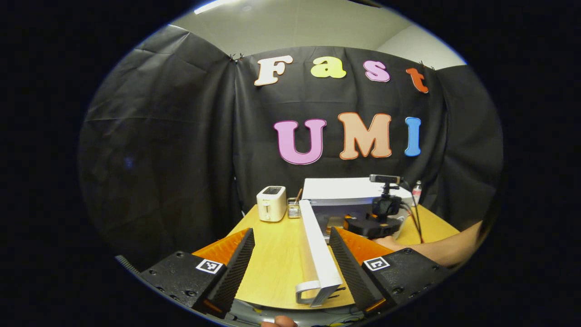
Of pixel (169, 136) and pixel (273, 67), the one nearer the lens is pixel (169, 136).
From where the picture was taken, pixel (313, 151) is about 820 mm away.
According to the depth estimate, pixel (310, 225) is 296 mm from the camera.
